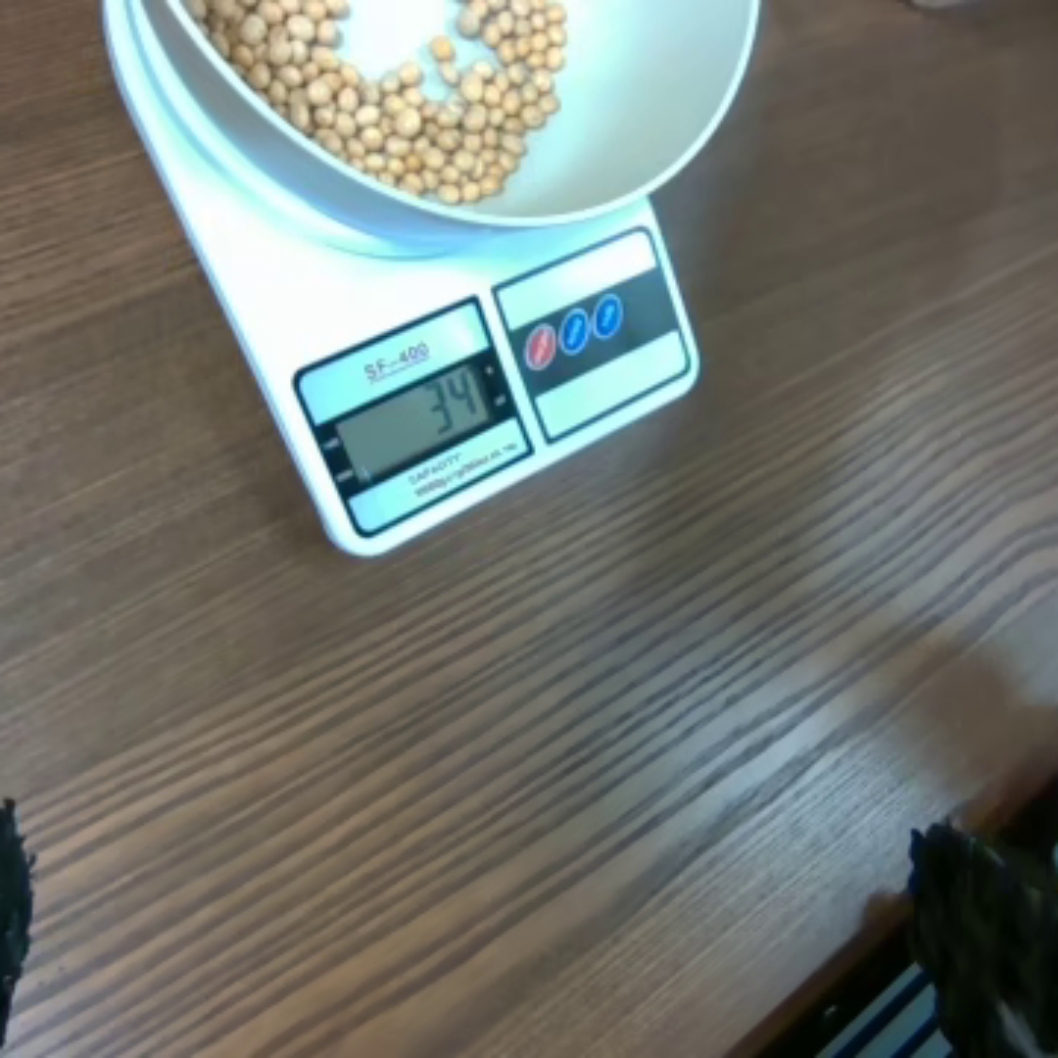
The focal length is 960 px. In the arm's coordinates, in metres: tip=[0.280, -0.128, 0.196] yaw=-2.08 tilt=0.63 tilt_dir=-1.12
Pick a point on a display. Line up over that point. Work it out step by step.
Display: at (421, 421)
Going straight down, the gripper lands at: (222, 670)
Offset right in the picture ≈ 0.056 m
Offset up in the picture ≈ 0.077 m
Picture right, in the arm's axes = (cos(yaw), sin(yaw)) = (cos(-2.08), sin(-2.08)) = (-0.487, -0.873)
Picture up, in the arm's axes = (-sin(yaw), cos(yaw)) = (0.873, -0.487)
Move = offset right × picture right + offset up × picture up = 0.056 × (-0.487, -0.873) + 0.077 × (0.873, -0.487) = (0.040, -0.086) m
Target = tip + move = (0.280, -0.128) + (0.040, -0.086) = (0.320, -0.214) m
Distance to move = √(0.040² + (-0.086)²) = 0.095 m
Lined up to begin with (within 0.02 m)? 0.095 ≥ 0.02, so no
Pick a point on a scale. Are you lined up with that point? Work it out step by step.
Scale: at (454, 357)
Going straight down, the gripper lands at: (222, 670)
Offset right in the picture ≈ 0.067 m
Offset up in the picture ≈ 0.098 m
Picture right, in the arm's axes = (cos(yaw), sin(yaw)) = (cos(-2.08), sin(-2.08)) = (-0.487, -0.873)
Picture up, in the arm's axes = (-sin(yaw), cos(yaw)) = (0.873, -0.487)
Move = offset right × picture right + offset up × picture up = 0.067 × (-0.487, -0.873) + 0.098 × (0.873, -0.487) = (0.053, -0.106) m
Target = tip + move = (0.280, -0.128) + (0.053, -0.106) = (0.333, -0.234) m
Distance to move = √(0.053² + (-0.106)²) = 0.119 m
Lined up (within 0.02 m)? 0.119 ≥ 0.02, so no
